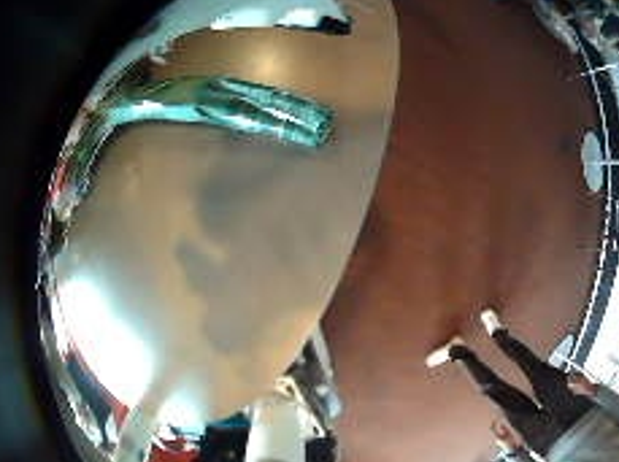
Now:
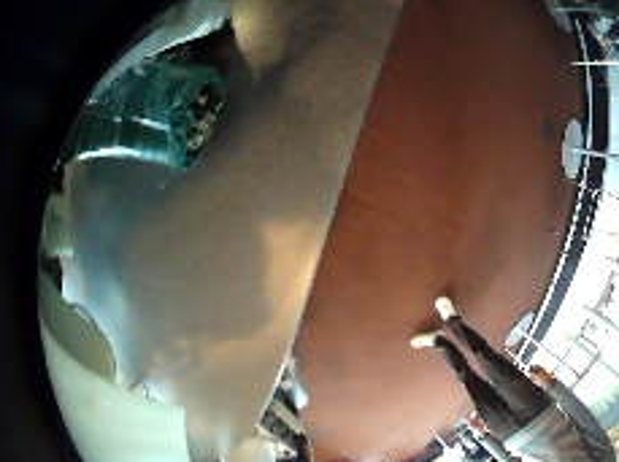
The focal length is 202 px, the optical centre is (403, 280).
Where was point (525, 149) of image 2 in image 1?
[545, 168]
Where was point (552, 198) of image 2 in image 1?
[580, 214]
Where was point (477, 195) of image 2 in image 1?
[502, 217]
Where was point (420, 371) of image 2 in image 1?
[457, 397]
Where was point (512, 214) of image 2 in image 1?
[540, 233]
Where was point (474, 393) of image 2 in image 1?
[509, 413]
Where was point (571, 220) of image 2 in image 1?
[602, 234]
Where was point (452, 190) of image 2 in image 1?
[478, 213]
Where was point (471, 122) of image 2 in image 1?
[489, 149]
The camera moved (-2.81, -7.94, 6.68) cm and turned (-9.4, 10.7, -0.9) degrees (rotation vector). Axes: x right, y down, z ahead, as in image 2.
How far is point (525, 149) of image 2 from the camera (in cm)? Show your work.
Match in image 1: (545, 168)
Lens distortion: too large to triangulate
Depth ≈ 117.9 cm
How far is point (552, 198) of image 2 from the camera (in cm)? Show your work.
Match in image 1: (580, 214)
Lens distortion: too large to triangulate
Depth ≈ 162.1 cm
